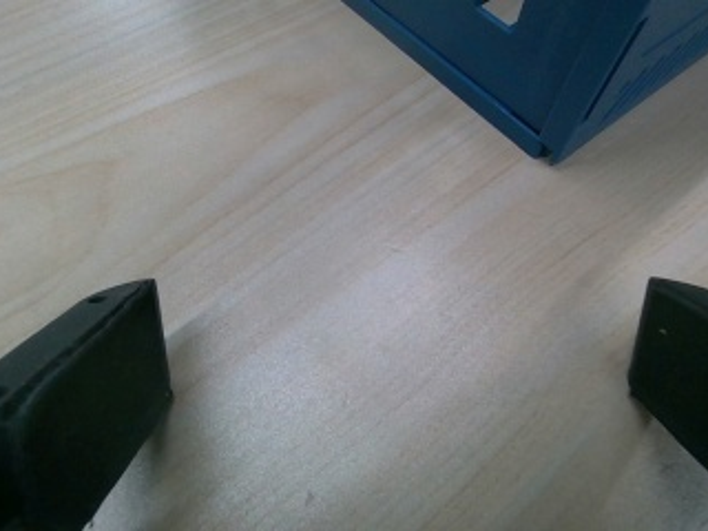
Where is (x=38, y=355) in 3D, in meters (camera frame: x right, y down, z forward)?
(-0.040, 0.011, 0.060)

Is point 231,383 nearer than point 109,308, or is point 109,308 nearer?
point 109,308

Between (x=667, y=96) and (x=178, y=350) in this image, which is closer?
(x=178, y=350)

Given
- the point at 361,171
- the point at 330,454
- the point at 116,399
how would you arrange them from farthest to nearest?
the point at 361,171 → the point at 330,454 → the point at 116,399

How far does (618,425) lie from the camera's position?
94mm

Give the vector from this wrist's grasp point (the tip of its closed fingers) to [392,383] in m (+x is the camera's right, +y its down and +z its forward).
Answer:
(-0.001, 0.016, -0.016)

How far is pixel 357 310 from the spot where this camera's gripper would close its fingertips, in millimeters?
12

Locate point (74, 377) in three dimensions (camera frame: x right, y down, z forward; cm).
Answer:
(-3.6, 1.4, 6.1)

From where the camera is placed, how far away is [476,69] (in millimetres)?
123

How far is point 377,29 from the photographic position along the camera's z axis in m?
0.145

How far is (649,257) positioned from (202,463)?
10.7 centimetres

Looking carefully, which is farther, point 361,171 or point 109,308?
point 361,171

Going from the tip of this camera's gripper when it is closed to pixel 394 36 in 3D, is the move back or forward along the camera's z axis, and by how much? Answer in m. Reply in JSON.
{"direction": "forward", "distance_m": 0.026}

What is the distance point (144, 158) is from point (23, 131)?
3.6cm

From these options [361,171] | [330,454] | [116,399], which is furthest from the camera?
[361,171]

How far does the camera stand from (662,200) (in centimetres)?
11.8

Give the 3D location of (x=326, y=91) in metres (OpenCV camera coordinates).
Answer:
(-0.008, -0.048, 0.134)

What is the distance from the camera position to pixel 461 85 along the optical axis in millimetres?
129

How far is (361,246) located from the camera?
0.367ft

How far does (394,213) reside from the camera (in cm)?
11.6

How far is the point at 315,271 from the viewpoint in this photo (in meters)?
0.109

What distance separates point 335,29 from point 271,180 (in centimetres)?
5.8

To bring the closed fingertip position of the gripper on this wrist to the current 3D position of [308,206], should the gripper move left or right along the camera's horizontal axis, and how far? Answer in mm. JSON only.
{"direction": "left", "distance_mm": 20}

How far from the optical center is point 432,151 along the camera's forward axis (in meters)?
0.125

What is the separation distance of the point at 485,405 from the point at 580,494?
0.023 m
